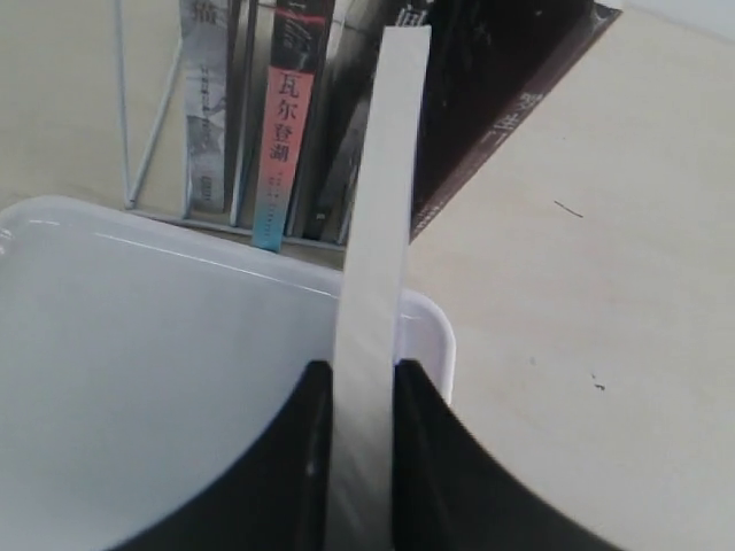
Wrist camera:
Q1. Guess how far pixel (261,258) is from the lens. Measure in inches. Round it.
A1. 13 inches

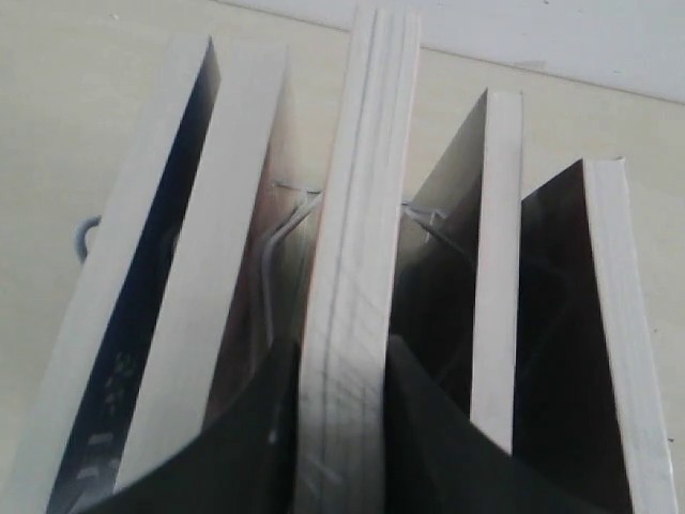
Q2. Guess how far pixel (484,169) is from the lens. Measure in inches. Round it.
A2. 6 inches

